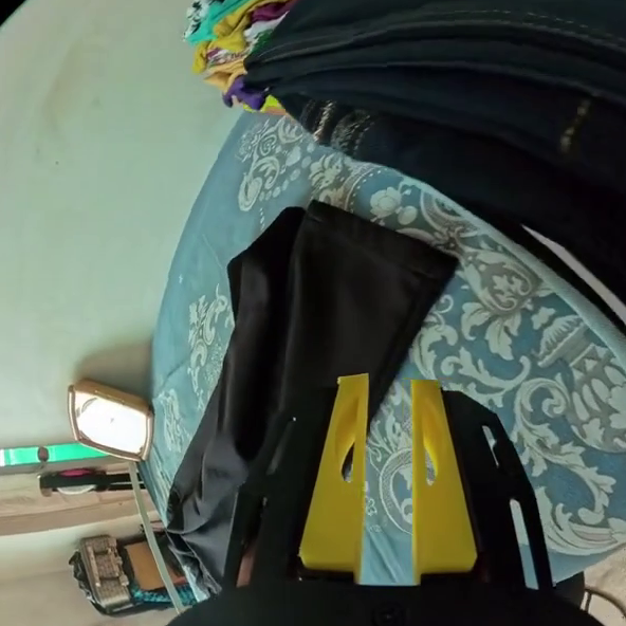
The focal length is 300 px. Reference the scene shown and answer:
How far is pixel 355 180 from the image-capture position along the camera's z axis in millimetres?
323

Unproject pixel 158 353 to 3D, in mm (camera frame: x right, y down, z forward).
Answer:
(-541, 112, 980)

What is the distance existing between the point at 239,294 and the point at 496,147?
1.267 feet

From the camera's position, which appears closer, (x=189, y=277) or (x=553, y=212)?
(x=553, y=212)

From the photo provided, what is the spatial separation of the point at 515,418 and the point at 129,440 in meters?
1.446

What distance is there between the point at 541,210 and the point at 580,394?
0.438 ft

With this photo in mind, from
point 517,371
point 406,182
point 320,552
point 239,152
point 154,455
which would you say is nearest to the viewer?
point 320,552

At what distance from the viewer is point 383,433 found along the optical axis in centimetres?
24.1

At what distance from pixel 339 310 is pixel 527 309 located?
174 mm

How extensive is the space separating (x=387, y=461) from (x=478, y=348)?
128 millimetres

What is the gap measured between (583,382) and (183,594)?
3.047 metres

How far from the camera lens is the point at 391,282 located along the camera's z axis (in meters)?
0.249

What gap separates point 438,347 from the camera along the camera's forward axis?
0.214 metres

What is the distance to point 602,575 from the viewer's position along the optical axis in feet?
0.880

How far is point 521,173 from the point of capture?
7.2cm

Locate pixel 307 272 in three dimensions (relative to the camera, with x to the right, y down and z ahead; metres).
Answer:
(-0.007, -0.045, 0.334)

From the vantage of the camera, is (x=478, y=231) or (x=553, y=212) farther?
(x=478, y=231)

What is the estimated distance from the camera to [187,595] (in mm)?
1687

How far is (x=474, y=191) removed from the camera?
9.0 centimetres

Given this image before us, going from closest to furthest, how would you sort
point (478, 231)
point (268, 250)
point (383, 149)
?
point (383, 149), point (478, 231), point (268, 250)

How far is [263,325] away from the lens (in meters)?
0.382

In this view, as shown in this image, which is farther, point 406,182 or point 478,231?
point 406,182

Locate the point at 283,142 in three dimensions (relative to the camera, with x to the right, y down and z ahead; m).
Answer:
(-0.063, -0.295, 0.490)
